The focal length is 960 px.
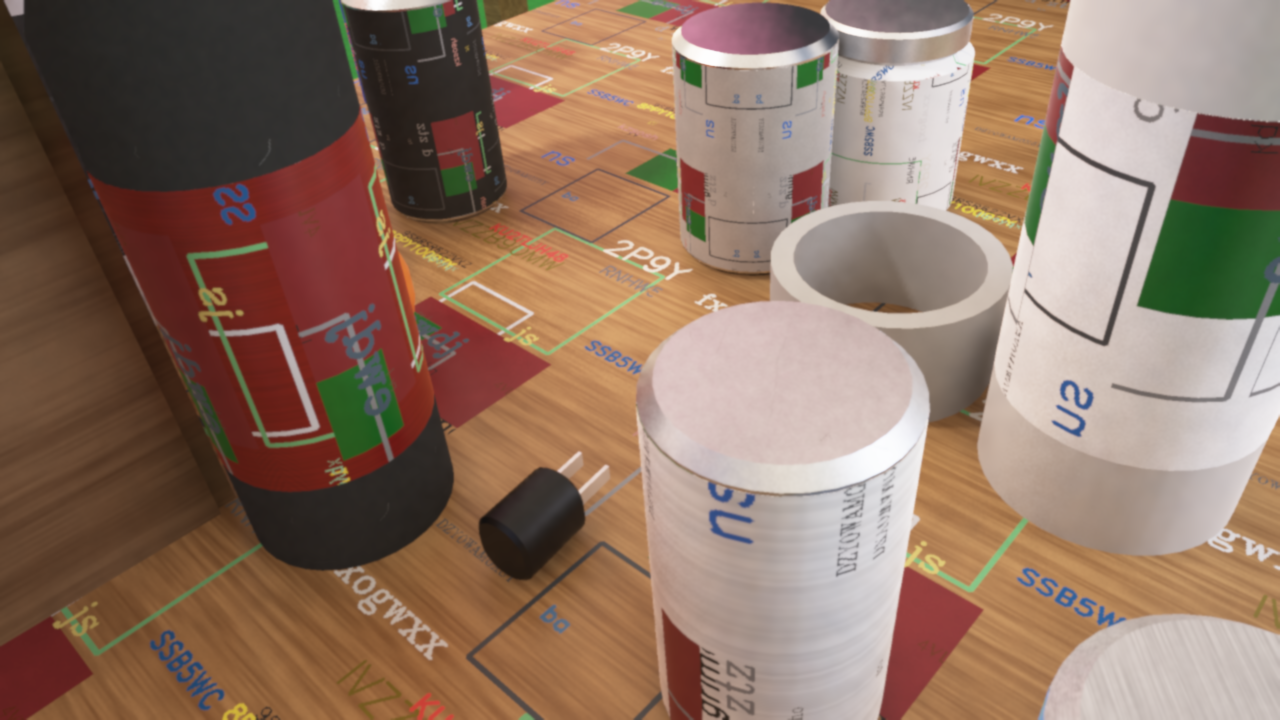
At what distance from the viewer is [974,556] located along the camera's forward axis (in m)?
0.325

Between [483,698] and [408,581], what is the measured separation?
0.057 meters

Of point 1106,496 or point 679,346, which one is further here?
point 1106,496

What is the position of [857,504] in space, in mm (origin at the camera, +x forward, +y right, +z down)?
(198, 45, 30)

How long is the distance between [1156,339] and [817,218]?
6.61 inches

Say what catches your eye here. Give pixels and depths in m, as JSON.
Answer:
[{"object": "jar", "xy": [899, 99], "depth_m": 0.440}, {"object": "plug", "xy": [537, 518], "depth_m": 0.318}]

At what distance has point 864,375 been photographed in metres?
0.214

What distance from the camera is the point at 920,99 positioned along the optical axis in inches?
17.34

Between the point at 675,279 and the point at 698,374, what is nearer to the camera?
the point at 698,374

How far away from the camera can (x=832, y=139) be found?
46.8 cm

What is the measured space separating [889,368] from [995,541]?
145mm

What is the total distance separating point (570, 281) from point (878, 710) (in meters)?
0.265

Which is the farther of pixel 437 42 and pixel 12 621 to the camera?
pixel 437 42

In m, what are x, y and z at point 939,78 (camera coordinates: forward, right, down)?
(0.436, 0.136, -0.128)

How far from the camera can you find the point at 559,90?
66.4cm

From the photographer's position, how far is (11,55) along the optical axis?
0.850 feet

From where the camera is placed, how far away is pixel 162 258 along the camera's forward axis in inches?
10.24

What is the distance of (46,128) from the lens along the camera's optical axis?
27.2cm
